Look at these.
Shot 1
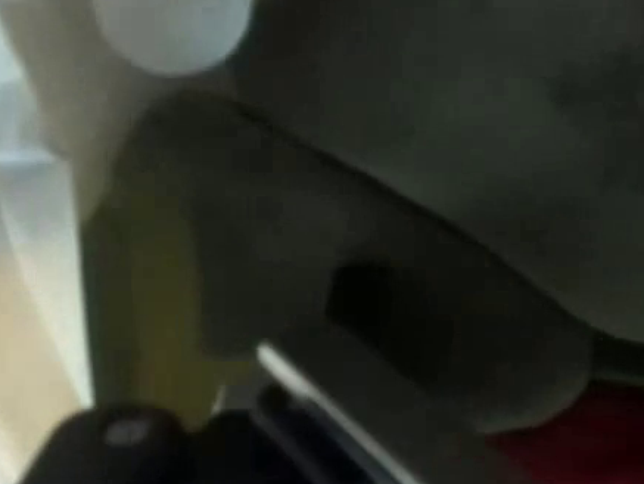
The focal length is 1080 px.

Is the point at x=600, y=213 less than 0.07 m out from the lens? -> no
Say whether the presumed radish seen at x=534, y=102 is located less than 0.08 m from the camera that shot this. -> no
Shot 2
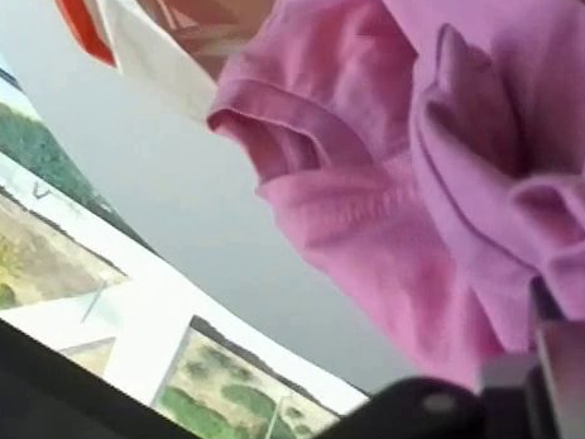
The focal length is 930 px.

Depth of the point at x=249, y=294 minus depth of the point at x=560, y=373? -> around 0.689 m
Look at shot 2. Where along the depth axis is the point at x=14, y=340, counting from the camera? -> around 1.315 m
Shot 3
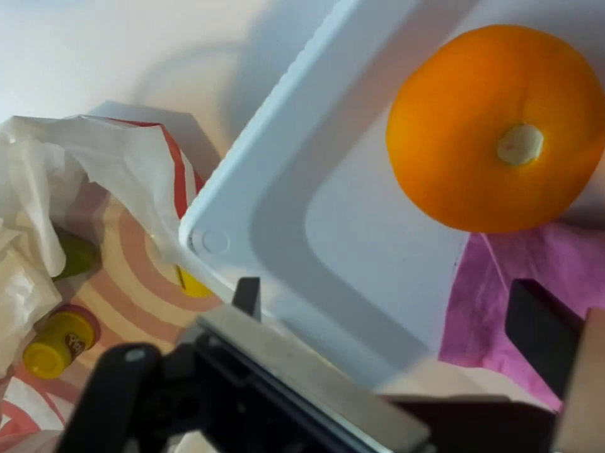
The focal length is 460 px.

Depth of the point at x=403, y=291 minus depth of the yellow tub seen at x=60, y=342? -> around -0.175 m
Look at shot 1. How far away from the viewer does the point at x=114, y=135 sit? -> around 0.127 m
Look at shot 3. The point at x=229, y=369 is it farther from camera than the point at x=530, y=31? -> no
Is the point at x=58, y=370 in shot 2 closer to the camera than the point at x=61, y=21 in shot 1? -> no
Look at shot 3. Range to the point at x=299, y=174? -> around 0.219 m
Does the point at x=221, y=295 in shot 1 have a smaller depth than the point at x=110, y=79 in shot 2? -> yes
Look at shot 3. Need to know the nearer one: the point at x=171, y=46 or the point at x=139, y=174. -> the point at x=139, y=174
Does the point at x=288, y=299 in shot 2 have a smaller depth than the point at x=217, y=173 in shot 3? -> no
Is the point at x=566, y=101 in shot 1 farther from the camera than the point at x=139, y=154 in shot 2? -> no
